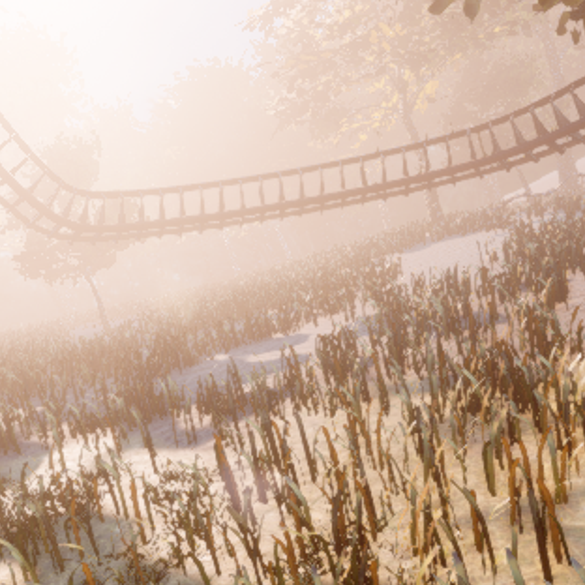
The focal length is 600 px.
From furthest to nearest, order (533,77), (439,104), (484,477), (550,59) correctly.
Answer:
(439,104) > (550,59) > (533,77) > (484,477)

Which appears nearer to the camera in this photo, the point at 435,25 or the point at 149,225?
the point at 149,225

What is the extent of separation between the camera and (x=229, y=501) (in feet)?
30.7

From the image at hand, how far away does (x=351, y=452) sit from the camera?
9.77 metres

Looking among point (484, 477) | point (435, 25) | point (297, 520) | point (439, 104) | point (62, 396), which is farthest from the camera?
point (439, 104)

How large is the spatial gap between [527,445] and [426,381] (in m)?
4.01

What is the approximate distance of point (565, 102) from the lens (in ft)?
175

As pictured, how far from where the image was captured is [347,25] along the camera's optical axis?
39.4 metres

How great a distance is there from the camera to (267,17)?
146ft

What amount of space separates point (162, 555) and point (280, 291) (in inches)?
908

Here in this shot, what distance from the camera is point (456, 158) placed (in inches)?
2260

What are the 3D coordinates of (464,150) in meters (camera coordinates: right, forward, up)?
(14.40, 57.96, 11.79)

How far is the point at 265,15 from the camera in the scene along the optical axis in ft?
147

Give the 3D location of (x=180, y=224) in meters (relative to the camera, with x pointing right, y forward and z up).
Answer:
(-4.98, 26.11, 2.79)

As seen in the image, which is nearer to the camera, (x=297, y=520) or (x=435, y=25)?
(x=297, y=520)

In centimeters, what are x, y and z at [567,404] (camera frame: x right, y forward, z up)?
(374, 888, -164)

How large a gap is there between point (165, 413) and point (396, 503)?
752 centimetres

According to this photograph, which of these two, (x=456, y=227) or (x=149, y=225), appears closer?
(x=149, y=225)

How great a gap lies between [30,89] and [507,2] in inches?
1770

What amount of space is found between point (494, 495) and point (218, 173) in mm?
76575

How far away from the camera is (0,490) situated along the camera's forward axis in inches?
422

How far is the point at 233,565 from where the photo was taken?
7.54 metres

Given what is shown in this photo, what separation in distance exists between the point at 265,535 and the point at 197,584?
1.30 meters
